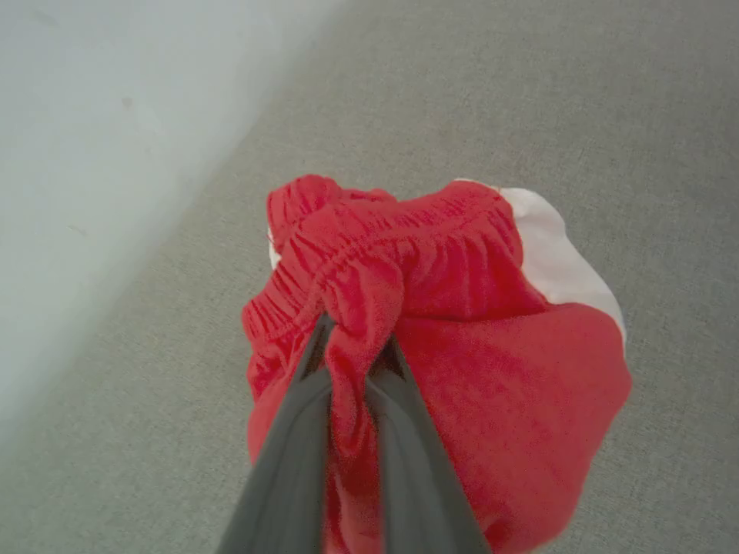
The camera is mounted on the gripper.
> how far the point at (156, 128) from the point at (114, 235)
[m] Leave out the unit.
0.116
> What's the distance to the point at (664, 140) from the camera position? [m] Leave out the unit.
0.263
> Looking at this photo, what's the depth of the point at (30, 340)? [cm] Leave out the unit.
34.9
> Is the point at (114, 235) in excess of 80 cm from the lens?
no
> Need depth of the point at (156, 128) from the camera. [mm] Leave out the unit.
361
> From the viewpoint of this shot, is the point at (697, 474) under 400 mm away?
yes
